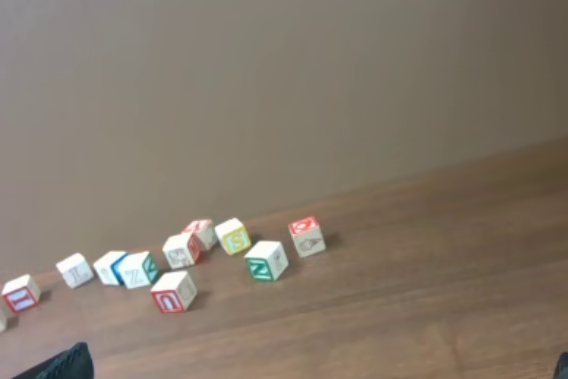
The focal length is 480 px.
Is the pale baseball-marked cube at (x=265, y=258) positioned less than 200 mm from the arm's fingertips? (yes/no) no
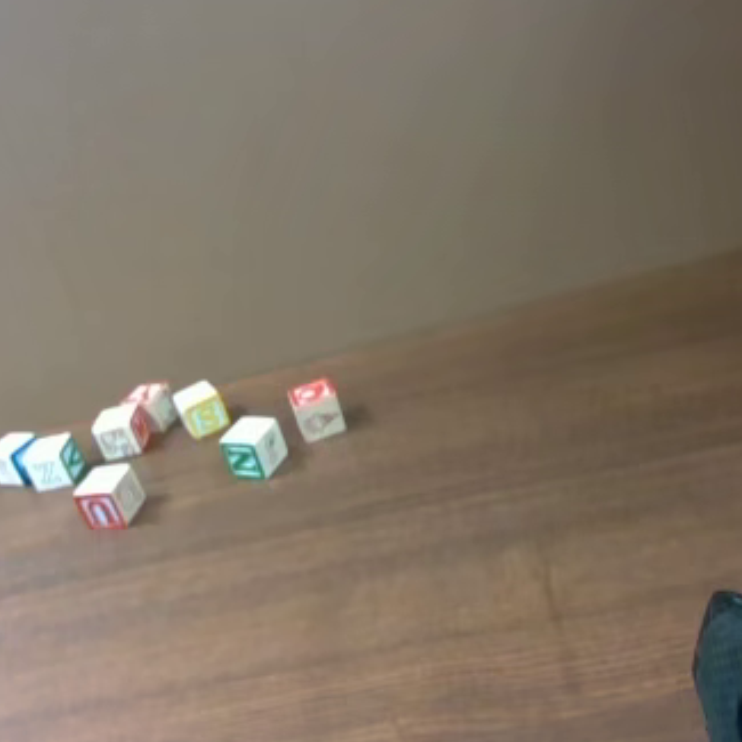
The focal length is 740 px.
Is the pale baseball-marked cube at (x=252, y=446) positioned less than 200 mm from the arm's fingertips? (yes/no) no
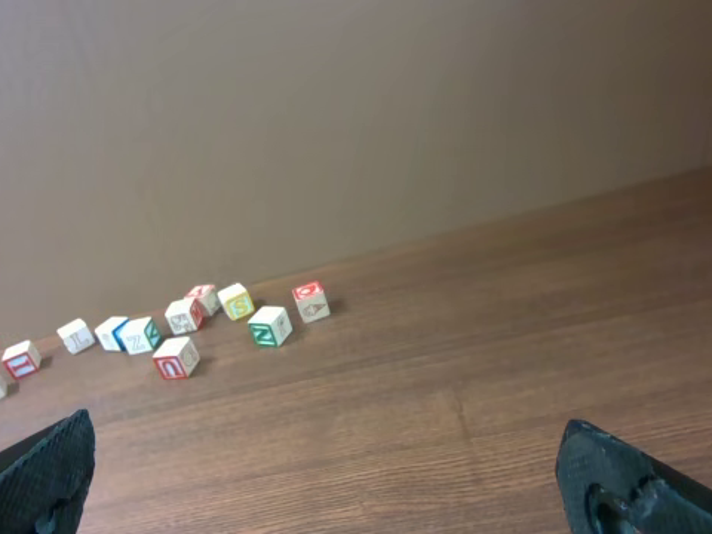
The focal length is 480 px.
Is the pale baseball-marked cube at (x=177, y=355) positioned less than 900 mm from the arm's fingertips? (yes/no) yes
